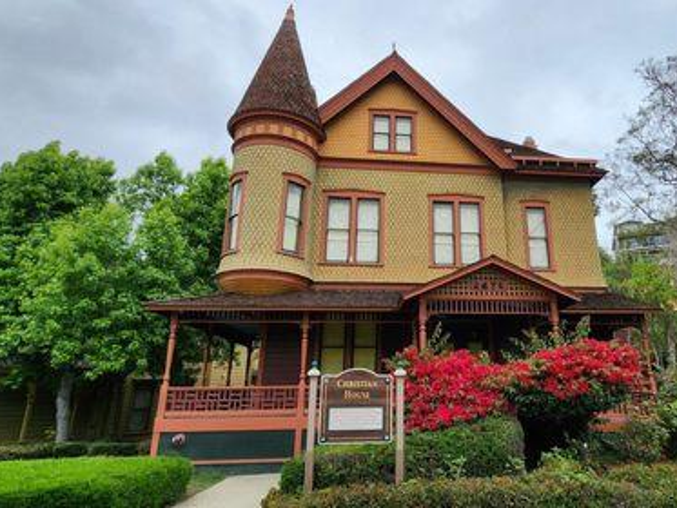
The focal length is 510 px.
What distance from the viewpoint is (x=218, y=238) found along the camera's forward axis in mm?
22768

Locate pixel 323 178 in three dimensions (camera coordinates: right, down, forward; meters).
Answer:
(-0.39, -2.35, 16.29)

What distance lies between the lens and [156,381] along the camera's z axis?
24.2m

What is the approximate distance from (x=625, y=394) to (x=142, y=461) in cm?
899

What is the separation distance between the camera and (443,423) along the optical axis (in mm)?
8863

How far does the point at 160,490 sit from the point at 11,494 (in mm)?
2254

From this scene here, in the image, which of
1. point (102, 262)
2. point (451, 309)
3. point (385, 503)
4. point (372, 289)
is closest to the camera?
point (385, 503)

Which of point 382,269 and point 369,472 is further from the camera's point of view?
point 382,269

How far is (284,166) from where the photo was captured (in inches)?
600

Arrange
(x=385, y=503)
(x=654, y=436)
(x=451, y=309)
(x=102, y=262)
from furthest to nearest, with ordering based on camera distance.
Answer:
(x=102, y=262), (x=451, y=309), (x=654, y=436), (x=385, y=503)

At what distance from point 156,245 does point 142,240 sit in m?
0.50

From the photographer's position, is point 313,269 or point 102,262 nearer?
point 313,269

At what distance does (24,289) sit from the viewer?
67.3ft

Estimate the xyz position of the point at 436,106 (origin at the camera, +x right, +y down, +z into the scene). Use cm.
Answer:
(325, -488, 1664)

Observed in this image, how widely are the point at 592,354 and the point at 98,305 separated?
15055mm

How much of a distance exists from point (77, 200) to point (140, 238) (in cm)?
544

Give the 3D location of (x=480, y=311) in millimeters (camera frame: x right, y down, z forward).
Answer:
(3624, 1459, 12738)

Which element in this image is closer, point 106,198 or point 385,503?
point 385,503

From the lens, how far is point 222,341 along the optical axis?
26.1 m

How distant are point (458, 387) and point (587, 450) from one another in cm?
298

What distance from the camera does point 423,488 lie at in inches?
247

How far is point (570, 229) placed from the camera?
51.3 feet

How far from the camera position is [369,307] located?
1340 centimetres
